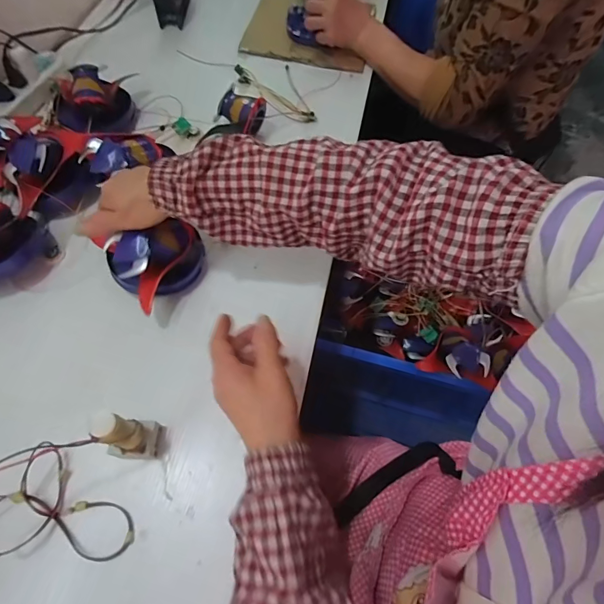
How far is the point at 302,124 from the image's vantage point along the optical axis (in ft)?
2.02

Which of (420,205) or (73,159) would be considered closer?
(420,205)

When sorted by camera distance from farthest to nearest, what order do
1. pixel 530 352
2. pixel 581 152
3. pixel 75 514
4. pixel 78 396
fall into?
pixel 581 152
pixel 78 396
pixel 75 514
pixel 530 352

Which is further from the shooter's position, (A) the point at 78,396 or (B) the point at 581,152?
(B) the point at 581,152

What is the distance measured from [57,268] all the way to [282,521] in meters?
0.41

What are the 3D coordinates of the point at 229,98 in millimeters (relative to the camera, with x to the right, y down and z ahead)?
(-106, -292, 559)

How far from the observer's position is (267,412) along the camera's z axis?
285 millimetres

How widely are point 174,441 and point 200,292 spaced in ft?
0.57

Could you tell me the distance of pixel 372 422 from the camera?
2.456 feet

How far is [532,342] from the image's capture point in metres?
0.24

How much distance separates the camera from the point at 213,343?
0.32m

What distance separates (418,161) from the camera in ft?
1.06

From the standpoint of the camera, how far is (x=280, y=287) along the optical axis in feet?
1.54

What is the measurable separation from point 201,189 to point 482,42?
49.6 centimetres

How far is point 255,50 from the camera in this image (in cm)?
69.4

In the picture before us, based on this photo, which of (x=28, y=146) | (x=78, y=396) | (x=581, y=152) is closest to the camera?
(x=78, y=396)

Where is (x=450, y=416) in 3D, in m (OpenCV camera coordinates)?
(0.291, 0.226, 0.745)

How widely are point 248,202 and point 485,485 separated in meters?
0.30

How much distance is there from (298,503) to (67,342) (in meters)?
0.33

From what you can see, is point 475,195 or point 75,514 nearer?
point 475,195

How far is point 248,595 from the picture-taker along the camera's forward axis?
0.751 ft

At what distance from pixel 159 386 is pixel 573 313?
37.2 centimetres

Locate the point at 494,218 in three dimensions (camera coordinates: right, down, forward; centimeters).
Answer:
(12.8, -5.5, 26.0)
